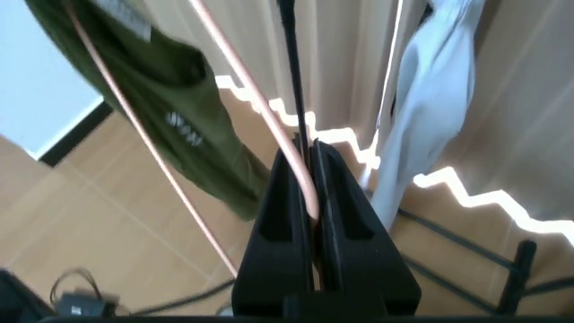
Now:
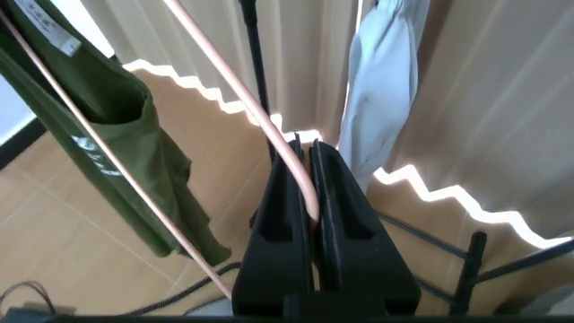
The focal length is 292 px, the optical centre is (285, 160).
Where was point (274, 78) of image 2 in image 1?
[309, 79]
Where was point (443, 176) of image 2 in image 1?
[486, 180]
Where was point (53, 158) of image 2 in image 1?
[99, 155]
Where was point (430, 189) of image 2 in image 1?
[470, 194]
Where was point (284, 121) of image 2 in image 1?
[318, 119]
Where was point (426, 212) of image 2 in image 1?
[467, 218]
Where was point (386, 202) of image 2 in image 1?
[423, 206]
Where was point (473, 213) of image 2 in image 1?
[519, 220]
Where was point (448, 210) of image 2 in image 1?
[492, 217]
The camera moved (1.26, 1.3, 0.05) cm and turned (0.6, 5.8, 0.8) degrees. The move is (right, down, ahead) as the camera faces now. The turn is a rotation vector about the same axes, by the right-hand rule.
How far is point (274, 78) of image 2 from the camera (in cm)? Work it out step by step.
In image 1: (309, 79)
Lens distortion: small
Corrected for the turn = (309, 79) rotated by (-0.6, -5.8, -0.8) degrees = (278, 82)
Parallax in x = 278 - 274 = 4 px, too small to triangulate
Depth ≈ 86.3 cm
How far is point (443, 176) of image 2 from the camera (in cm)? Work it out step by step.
In image 1: (486, 180)
Lens distortion: small
Corrected for the turn = (486, 180) rotated by (-0.6, -5.8, -0.8) degrees = (446, 179)
Parallax in x = 446 - 443 = 3 px, too small to triangulate
Depth ≈ 96.8 cm
